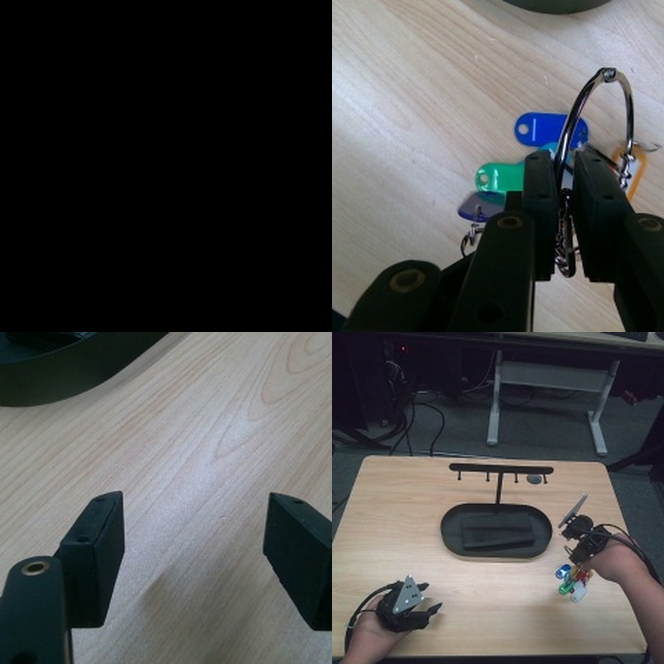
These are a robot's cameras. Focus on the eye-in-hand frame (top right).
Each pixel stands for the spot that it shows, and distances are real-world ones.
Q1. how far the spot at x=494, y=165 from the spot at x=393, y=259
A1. Roughly 9.7 cm

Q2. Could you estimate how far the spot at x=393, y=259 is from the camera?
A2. Roughly 21.7 cm

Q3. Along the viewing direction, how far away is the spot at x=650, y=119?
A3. Roughly 19.3 cm

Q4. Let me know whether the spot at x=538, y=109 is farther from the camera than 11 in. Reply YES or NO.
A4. NO

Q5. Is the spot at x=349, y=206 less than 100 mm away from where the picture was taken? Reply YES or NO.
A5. NO

